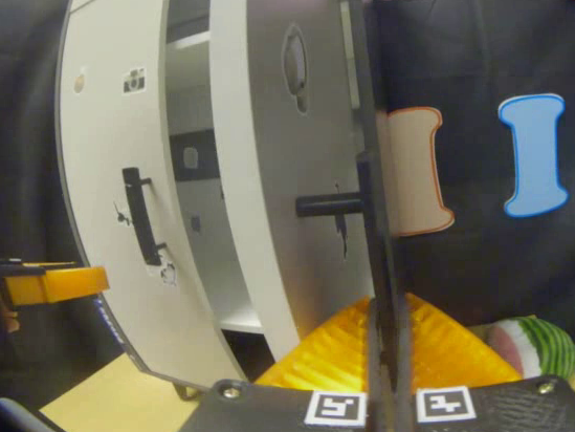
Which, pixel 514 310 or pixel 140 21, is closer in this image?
pixel 140 21

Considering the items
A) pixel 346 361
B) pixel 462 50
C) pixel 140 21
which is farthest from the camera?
pixel 462 50

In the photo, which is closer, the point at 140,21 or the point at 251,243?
the point at 251,243

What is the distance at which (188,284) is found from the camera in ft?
1.320

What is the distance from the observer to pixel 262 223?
108mm

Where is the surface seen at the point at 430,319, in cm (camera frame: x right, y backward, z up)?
(5.0, -11.5, -4.6)

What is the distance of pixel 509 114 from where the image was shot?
0.428m

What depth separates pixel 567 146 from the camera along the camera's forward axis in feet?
1.265

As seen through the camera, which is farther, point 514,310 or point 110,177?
point 514,310

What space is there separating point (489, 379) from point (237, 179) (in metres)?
0.100

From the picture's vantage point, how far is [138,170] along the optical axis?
1.187 ft

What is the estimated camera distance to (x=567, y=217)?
421 mm

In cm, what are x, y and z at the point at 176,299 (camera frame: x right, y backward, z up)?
(-15.2, -42.3, -12.7)

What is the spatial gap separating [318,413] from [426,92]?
54.7 centimetres

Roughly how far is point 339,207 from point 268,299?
48 millimetres

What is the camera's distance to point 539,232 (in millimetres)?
461

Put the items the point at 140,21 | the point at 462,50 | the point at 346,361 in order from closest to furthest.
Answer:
1. the point at 346,361
2. the point at 140,21
3. the point at 462,50

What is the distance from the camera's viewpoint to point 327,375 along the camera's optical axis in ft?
0.300

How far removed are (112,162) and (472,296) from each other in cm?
62.9

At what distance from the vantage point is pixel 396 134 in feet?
1.643

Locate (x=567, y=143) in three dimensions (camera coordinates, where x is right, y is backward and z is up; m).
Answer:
(0.431, -0.384, 0.116)

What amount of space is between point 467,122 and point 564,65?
0.208m

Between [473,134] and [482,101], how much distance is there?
6.7 cm
